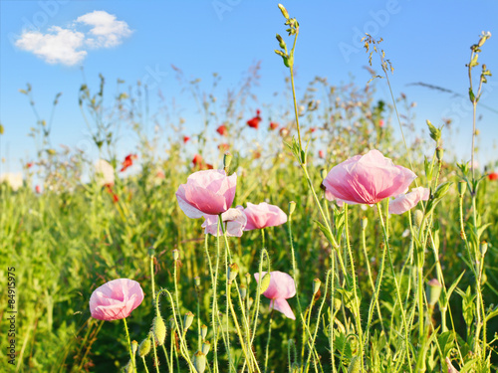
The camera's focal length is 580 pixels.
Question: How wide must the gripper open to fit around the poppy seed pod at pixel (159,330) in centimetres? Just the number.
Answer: 1.0

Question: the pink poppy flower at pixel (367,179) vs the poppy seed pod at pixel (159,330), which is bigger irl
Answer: pink poppy flower

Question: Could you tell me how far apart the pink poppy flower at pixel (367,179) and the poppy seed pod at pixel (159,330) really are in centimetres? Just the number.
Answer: 18.7

